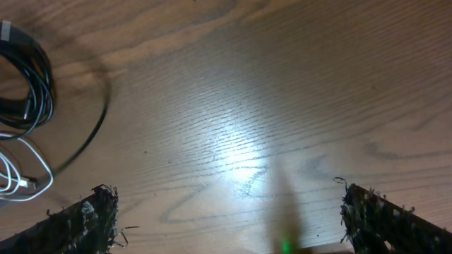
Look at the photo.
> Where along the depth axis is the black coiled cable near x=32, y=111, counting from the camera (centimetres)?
28.6 cm
